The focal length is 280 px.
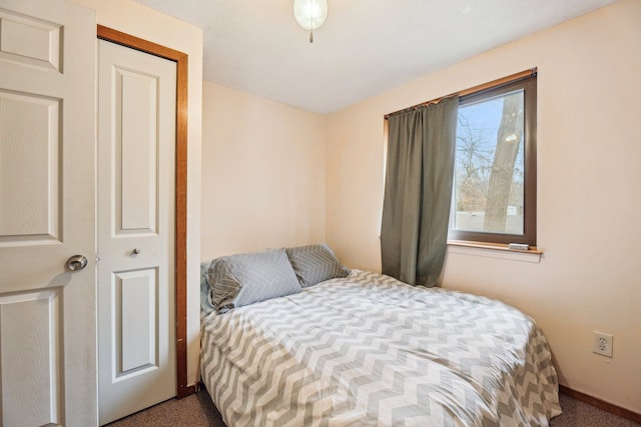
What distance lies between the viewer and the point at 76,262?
1.19 metres

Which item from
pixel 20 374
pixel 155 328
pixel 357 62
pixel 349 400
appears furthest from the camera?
pixel 357 62

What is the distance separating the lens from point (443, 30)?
171 cm

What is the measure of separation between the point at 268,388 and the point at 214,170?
72.1 inches

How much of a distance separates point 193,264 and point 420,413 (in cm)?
141

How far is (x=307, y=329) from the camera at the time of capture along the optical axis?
144 centimetres

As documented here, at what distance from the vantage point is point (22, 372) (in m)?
1.12

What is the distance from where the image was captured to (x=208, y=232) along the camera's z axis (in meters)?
2.40

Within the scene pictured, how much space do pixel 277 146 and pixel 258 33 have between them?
46.9 inches

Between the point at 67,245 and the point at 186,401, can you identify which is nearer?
the point at 67,245

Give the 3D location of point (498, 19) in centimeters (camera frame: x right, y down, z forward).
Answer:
(104, -114, 161)

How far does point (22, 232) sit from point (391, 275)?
7.80 feet

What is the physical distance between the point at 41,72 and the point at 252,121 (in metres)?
1.62

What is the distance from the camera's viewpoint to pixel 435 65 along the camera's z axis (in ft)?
7.00

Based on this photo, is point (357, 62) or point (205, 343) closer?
point (205, 343)

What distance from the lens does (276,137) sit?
2.83 metres

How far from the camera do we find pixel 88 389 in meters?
1.25

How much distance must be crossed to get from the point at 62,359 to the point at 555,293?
103 inches

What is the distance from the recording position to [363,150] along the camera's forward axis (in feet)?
9.24

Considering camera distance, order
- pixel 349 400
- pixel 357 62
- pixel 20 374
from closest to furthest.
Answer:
pixel 349 400
pixel 20 374
pixel 357 62

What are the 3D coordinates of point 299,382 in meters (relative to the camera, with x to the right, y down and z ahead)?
(-0.08, 0.66, 1.07)

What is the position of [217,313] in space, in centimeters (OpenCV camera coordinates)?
(-67, 65, 179)

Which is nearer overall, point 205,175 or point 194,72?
point 194,72
